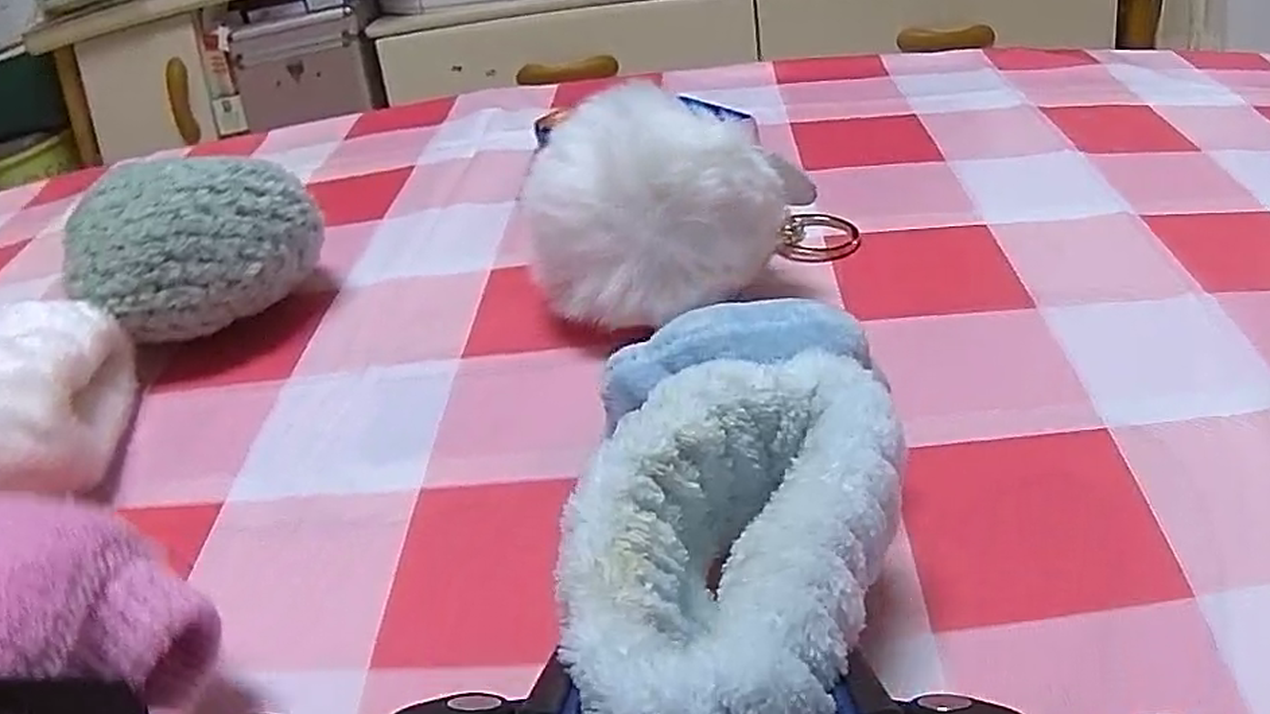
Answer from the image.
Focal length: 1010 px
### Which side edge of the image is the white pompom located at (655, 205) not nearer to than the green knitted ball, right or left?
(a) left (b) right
a

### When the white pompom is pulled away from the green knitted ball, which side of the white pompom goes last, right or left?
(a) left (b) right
a

